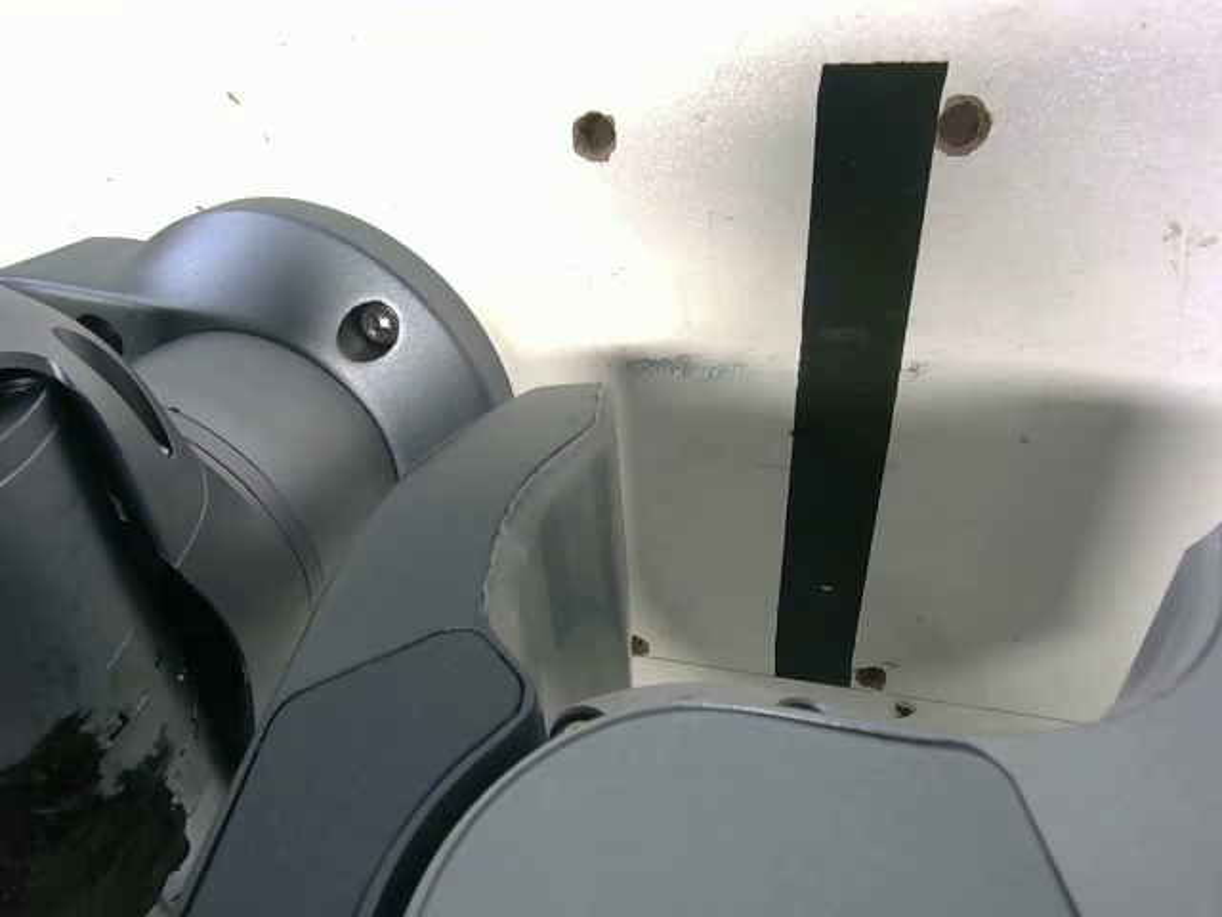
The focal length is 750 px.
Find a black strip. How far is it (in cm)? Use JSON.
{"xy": [875, 123], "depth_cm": 12.9}
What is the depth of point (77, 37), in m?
0.156
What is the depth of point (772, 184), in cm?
13.8
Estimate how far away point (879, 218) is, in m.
0.137
